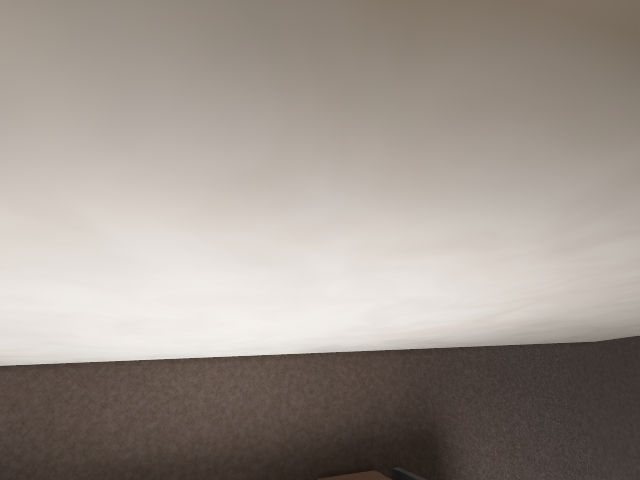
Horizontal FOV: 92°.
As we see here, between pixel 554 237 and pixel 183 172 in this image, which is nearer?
pixel 183 172

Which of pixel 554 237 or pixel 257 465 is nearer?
pixel 554 237

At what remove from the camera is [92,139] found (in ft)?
1.182

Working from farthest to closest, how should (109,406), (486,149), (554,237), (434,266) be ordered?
(109,406) > (434,266) > (554,237) > (486,149)

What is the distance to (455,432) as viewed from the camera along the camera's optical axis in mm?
2878

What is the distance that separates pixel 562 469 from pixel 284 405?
9.152 ft

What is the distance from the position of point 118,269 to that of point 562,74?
86.4 centimetres

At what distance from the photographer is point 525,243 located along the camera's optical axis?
29.01 inches

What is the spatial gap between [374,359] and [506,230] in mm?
2598

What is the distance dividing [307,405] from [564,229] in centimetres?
253.7

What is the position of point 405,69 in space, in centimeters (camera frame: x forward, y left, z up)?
(30.4, -8.4, 16.8)

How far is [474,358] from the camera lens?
3.252 meters

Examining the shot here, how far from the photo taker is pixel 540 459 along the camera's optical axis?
2972 millimetres

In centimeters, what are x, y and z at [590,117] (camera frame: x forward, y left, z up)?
(37.8, -33.1, 15.0)

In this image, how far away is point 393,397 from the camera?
9.419ft

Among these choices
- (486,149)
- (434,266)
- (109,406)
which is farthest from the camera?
(109,406)

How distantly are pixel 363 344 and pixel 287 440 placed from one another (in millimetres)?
1003

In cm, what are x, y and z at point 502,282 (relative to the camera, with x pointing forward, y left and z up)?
(104.1, -61.5, -14.3)

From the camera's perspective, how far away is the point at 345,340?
217.6 centimetres

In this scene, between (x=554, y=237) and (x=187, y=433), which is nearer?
(x=554, y=237)

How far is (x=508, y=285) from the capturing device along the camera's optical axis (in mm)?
1082

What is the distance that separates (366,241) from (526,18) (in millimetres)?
453

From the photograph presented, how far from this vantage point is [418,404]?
290.1cm
